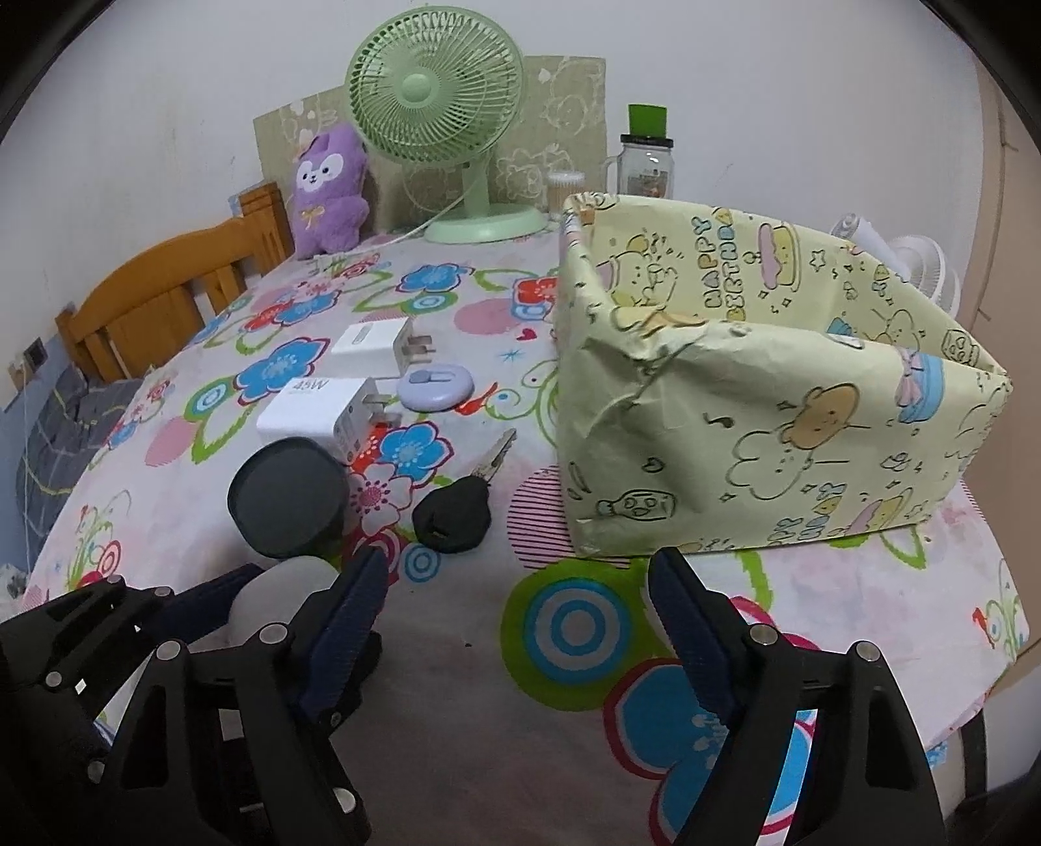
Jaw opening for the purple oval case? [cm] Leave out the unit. 4.4
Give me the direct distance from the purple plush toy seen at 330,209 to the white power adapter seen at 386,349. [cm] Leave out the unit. 42.4
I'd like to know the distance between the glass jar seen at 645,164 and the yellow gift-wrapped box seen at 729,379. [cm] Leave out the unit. 49.6
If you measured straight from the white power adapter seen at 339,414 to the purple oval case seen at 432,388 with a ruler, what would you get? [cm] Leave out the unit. 5.7
